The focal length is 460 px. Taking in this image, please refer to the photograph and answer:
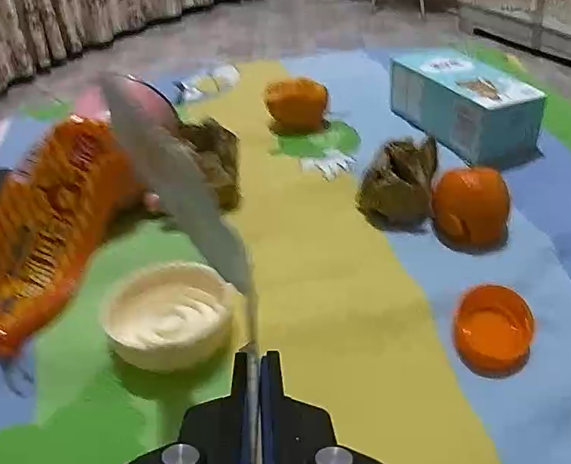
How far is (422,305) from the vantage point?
21.7cm

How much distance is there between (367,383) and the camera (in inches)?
7.35

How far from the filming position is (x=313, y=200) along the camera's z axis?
0.926 feet

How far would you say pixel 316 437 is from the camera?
0.084 m

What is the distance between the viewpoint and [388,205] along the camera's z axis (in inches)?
10.13

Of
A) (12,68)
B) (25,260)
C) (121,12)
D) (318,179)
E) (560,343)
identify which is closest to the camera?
(560,343)

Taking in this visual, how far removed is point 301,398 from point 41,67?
2387 mm

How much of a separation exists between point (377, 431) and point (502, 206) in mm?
142

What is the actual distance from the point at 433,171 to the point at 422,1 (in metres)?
2.364

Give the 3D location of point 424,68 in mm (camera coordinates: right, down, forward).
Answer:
(107, -125, 329)

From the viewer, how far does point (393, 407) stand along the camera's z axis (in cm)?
17.7

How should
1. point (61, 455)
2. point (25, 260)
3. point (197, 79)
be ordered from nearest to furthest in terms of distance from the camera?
point (61, 455) → point (25, 260) → point (197, 79)

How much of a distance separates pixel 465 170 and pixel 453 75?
0.111 m

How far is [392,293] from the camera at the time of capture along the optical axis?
0.732 feet

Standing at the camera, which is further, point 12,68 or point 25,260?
point 12,68

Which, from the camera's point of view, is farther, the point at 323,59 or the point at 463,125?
the point at 323,59

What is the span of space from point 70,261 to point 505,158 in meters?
0.294

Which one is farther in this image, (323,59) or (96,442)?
(323,59)

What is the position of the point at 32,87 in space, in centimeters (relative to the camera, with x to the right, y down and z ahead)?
(-116.3, -68.9, 186.7)

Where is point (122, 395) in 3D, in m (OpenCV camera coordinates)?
(-0.071, 0.071, 0.186)

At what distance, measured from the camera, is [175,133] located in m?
0.272

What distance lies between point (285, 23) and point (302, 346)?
2247 millimetres

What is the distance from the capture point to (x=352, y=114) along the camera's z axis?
0.363m
